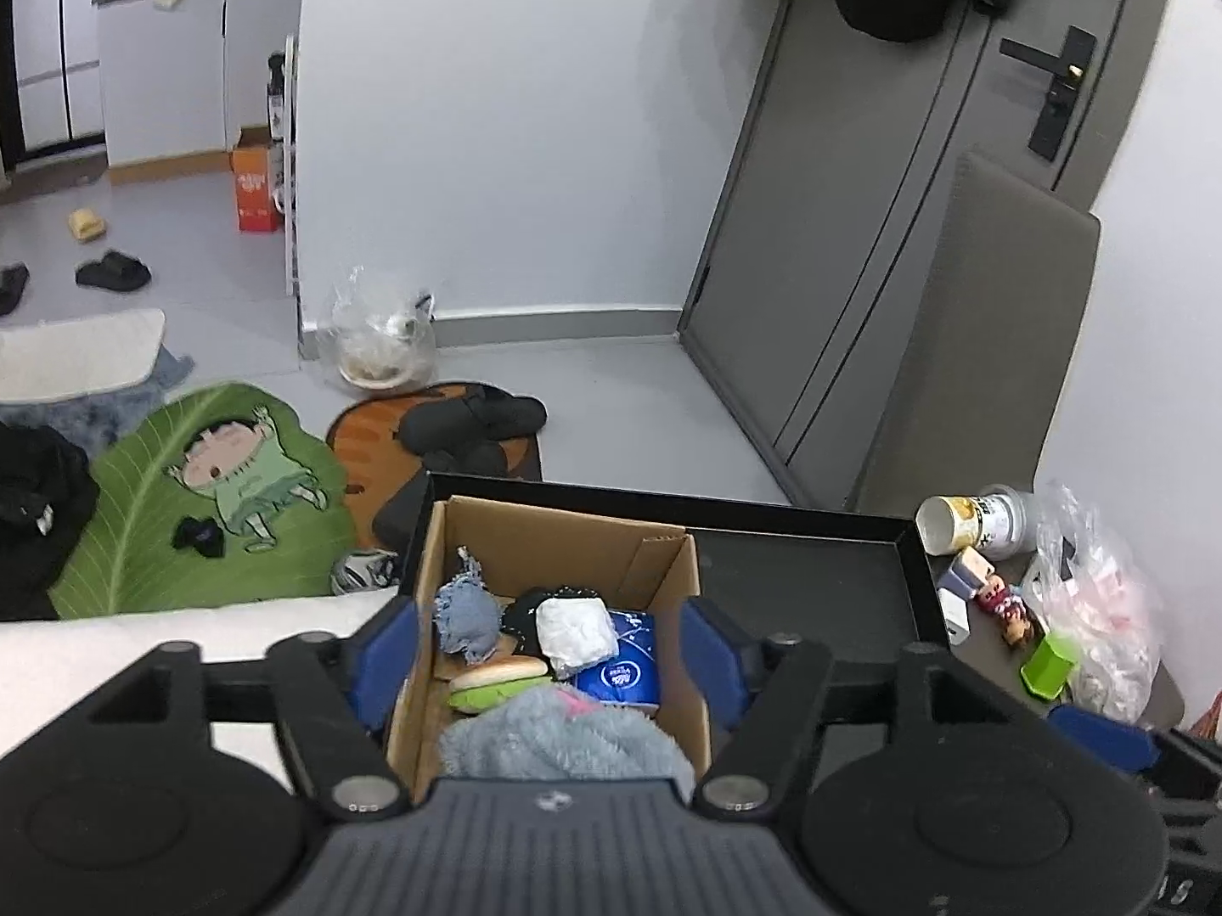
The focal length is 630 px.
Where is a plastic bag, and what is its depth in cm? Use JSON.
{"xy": [378, 341], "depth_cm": 114.8}
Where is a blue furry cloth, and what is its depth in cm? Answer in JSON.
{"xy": [552, 732], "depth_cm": 27.3}
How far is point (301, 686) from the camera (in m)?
0.08
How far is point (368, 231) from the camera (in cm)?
112.1
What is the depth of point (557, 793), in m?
0.06
